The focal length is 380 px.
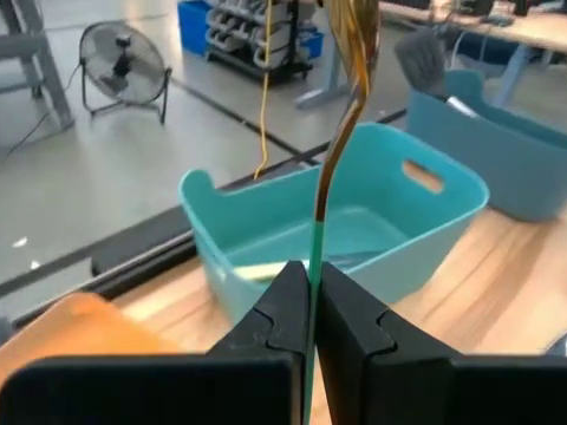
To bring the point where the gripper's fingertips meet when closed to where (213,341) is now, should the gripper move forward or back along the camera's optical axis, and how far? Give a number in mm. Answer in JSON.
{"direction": "forward", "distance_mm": 245}

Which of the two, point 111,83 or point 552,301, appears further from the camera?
point 111,83

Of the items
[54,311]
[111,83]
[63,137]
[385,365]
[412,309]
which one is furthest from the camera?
[111,83]

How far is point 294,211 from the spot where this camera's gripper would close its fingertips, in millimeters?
367

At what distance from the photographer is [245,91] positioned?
3005 mm

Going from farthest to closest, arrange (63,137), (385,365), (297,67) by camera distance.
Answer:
(297,67) > (63,137) > (385,365)

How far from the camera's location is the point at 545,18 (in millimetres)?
2050

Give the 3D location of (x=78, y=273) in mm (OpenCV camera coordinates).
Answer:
(-803, 238, 1469)

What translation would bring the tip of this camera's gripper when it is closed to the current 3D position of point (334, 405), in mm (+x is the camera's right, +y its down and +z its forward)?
(3, 21, -29)

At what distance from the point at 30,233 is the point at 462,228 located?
5.873 ft

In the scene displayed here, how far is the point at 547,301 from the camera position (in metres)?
0.418

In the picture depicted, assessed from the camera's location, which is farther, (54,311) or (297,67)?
(297,67)

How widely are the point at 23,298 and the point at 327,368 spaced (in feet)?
5.323

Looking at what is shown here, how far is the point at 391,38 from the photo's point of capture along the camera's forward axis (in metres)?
3.687

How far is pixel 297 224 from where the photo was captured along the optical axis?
48.4 cm

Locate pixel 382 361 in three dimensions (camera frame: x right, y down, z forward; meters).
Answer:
(0.015, 0.022, 0.056)

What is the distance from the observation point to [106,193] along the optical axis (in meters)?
1.879

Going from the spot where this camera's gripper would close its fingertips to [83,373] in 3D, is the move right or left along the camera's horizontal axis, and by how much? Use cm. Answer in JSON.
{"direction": "left", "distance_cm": 2.6}

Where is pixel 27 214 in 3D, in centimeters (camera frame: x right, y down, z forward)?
(-117.4, 0.8, 171.2)

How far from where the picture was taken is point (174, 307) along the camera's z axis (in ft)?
1.253

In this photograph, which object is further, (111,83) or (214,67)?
(214,67)

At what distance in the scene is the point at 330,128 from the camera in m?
2.637

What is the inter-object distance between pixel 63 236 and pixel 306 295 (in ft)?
5.936

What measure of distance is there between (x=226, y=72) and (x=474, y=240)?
314.5 cm

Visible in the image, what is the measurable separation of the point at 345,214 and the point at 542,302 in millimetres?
240

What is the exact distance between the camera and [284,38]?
2954 mm

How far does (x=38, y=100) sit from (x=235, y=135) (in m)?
1.409
